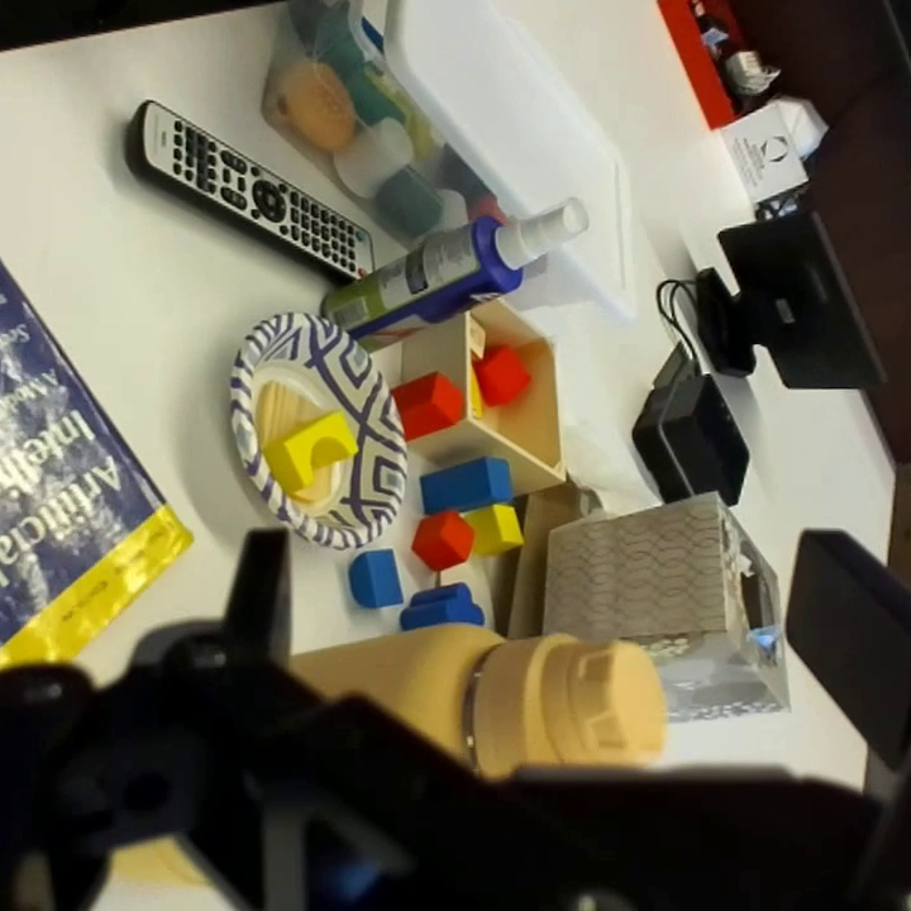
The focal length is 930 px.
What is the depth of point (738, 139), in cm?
177.4
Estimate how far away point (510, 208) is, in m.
0.690
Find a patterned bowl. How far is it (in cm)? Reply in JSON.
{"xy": [373, 489], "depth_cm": 61.6}
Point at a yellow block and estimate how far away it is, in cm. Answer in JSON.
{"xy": [310, 452], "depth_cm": 56.5}
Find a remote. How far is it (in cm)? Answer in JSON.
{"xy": [261, 196], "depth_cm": 61.6}
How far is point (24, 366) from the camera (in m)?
0.418
